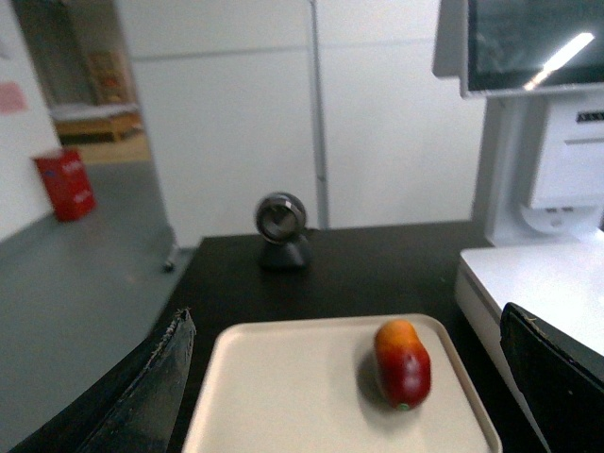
What planar move lines the claw up with the tray seen at (290, 387), no forward motion?
3.2 cm left / 31.3 cm down.
How far must I push the gripper forward so the fingertips line up with the tray seen at (290, 387)?
22.0 cm.
